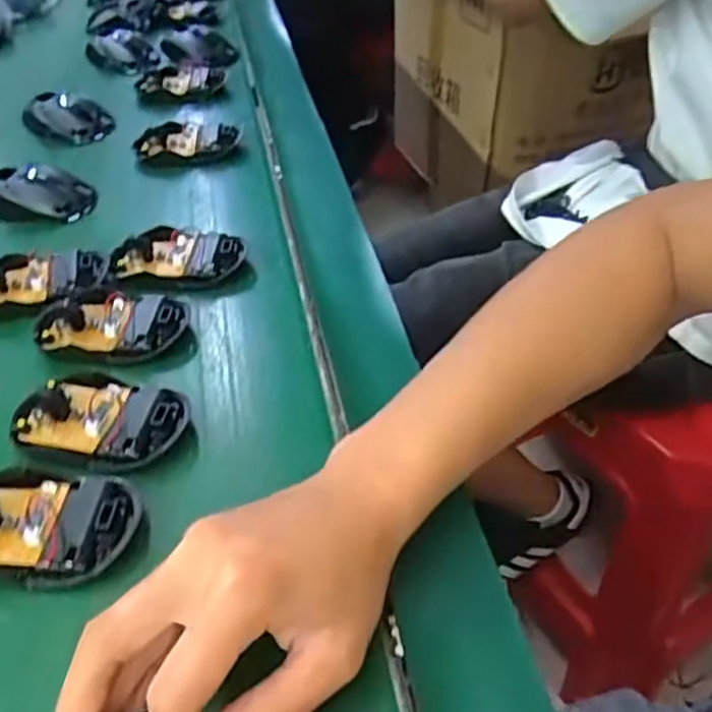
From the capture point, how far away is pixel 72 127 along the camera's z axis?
0.667m

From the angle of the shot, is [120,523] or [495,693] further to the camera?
[120,523]

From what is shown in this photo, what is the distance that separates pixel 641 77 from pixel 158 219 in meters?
0.790

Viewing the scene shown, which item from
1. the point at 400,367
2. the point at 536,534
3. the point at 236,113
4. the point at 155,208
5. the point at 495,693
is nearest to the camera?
the point at 495,693

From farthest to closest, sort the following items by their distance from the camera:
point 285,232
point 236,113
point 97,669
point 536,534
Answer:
point 536,534
point 236,113
point 285,232
point 97,669

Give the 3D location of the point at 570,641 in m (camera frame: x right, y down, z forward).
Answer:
(0.287, 0.383, 0.953)

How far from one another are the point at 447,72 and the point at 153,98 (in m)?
0.533

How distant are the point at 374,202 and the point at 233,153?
1.182 m

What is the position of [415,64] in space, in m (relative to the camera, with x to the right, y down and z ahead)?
(0.107, -0.525, 1.280)

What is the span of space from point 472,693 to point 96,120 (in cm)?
62.0

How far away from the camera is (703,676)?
3.284 feet

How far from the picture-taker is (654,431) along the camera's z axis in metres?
0.725

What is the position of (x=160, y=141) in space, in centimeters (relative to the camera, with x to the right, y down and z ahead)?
(-17.3, -18.9, 62.7)

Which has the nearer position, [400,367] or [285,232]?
[400,367]

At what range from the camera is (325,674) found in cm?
26.1

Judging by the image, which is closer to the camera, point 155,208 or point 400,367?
point 400,367

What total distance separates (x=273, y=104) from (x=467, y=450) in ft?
1.675

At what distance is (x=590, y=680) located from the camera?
959 millimetres

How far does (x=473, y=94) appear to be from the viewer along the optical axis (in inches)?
44.46

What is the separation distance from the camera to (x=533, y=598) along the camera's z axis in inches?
38.87

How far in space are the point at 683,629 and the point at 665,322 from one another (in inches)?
28.31

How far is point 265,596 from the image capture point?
0.248 meters

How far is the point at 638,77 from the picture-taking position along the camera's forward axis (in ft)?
3.418
